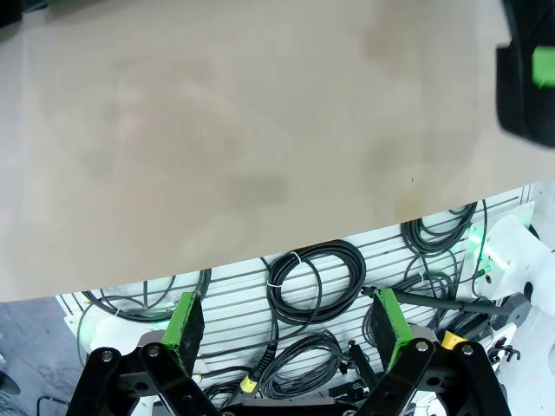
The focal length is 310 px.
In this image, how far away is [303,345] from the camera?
58.3cm

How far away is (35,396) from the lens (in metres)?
1.60

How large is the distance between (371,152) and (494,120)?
18.4 centimetres

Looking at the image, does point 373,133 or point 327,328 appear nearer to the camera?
point 373,133

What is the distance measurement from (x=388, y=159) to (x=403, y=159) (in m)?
0.02

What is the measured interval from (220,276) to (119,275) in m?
0.21

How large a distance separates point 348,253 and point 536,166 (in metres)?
0.35

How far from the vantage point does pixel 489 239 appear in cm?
56.5

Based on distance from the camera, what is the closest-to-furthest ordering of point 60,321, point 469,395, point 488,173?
point 469,395
point 488,173
point 60,321

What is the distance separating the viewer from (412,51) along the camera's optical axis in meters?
0.26

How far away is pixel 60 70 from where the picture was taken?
21.4cm

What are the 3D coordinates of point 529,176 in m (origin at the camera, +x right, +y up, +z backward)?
(0.383, 0.052, -0.362)

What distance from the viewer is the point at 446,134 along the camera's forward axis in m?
0.31

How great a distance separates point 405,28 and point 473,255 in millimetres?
532

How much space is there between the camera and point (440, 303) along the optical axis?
607 mm

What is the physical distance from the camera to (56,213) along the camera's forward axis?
0.27m

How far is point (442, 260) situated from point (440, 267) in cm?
1.8

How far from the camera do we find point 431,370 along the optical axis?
0.275 feet

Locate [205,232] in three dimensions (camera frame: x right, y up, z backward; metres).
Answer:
(-0.071, -0.022, -0.309)

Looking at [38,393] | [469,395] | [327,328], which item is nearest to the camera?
[469,395]

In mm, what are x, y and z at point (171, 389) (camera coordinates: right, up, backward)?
(-29, -50, -74)

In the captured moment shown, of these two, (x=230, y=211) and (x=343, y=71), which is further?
(x=230, y=211)

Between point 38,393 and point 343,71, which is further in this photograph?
point 38,393
